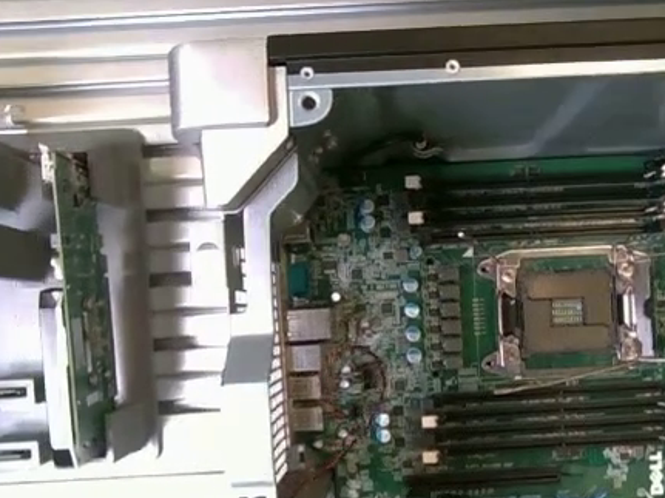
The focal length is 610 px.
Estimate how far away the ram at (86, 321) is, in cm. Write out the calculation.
Real span ~ 16.1 cm
Endpoints: (72, 155), (98, 457)
Span in pixels = sqrt((98 - 72)**2 + (457 - 155)**2) = 303 px
Distance from the camera = focal length * real span / span in pixels = 610 * 16.1 / 303 = 32.4 cm
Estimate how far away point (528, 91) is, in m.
0.23
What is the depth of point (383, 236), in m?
0.36
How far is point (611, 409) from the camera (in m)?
0.36
